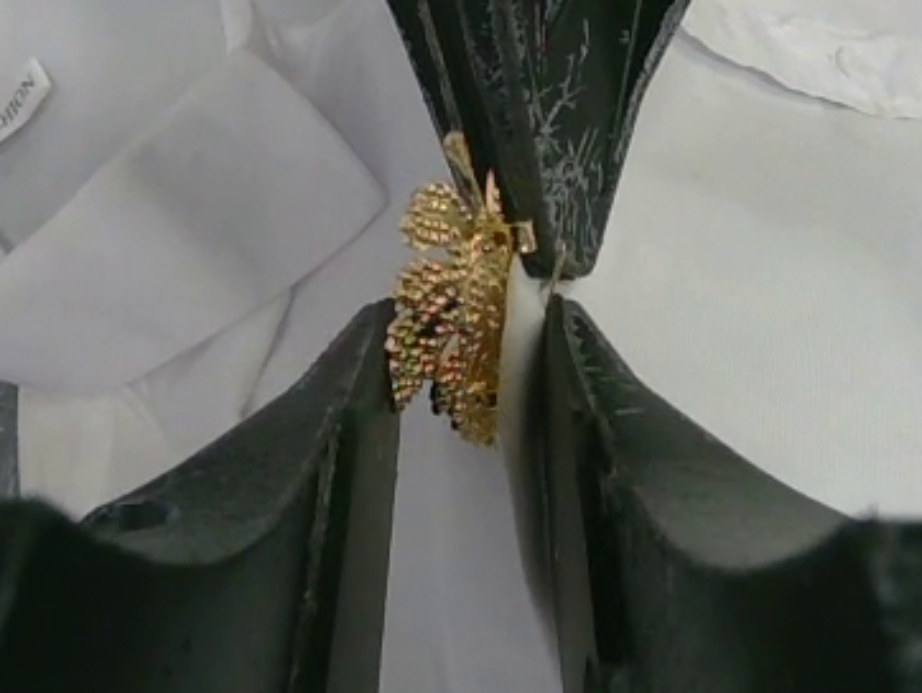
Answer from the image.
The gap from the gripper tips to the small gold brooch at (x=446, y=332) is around 2.0 centimeters.
